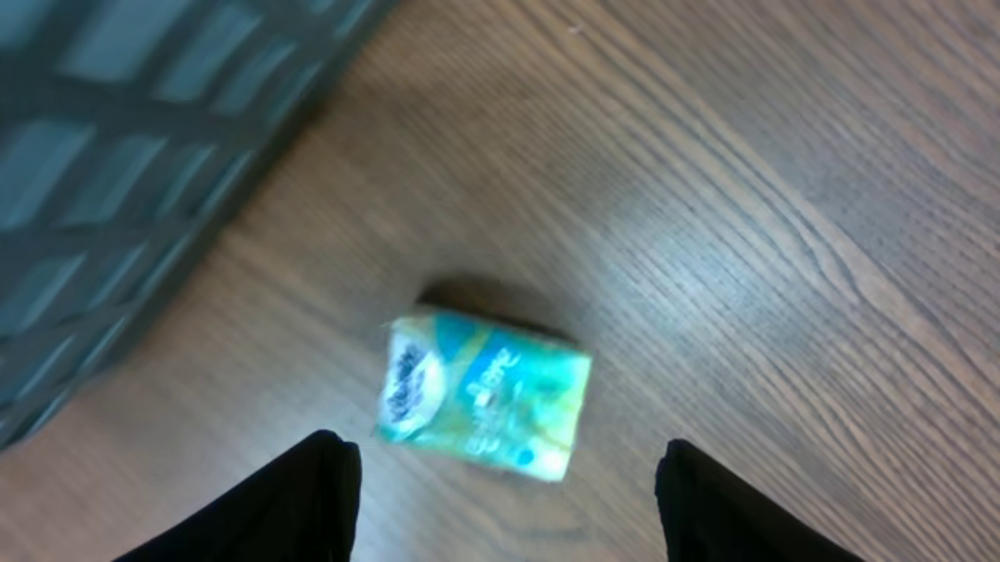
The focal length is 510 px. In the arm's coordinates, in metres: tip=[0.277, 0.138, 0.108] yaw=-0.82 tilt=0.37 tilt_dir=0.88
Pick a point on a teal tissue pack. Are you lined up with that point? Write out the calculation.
Teal tissue pack: at (485, 391)
Where the gripper would land: (512, 353)
Offset right in the picture ≈ -0.009 m
Offset up in the picture ≈ -0.014 m
Picture right, in the arm's axes = (cos(yaw), sin(yaw)) = (cos(-0.82), sin(-0.82)) = (0.682, -0.731)
Picture up, in the arm's axes = (-sin(yaw), cos(yaw)) = (0.731, 0.682)
Move = offset right × picture right + offset up × picture up = -0.009 × (0.682, -0.731) + (-0.014) × (0.731, 0.682) = (-0.016, -0.003) m
Target = tip + move = (0.277, 0.138) + (-0.016, -0.003) = (0.261, 0.135) m
Length of the move = √((-0.016)² + (-0.003)²) = 0.016 m
Lined up (within 0.02 m)? 0.016 < 0.02, so yes
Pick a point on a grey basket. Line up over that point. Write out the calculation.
Grey basket: at (161, 91)
Where the gripper would land: (512, 353)
Offset right in the picture ≈ -0.076 m
Offset up in the picture ≈ 0.074 m
Picture right, in the arm's axes = (cos(yaw), sin(yaw)) = (cos(-0.82), sin(-0.82)) = (0.682, -0.731)
Picture up, in the arm's axes = (-sin(yaw), cos(yaw)) = (0.731, 0.682)
Move = offset right × picture right + offset up × picture up = -0.076 × (0.682, -0.731) + 0.074 × (0.731, 0.682) = (0.002, 0.106) m
Target = tip + move = (0.277, 0.138) + (0.002, 0.106) = (0.279, 0.244) m
Length of the move = √(0.002² + 0.106²) = 0.106 m
Already lined up (within 0.02 m)? 0.106 ≥ 0.02, so no
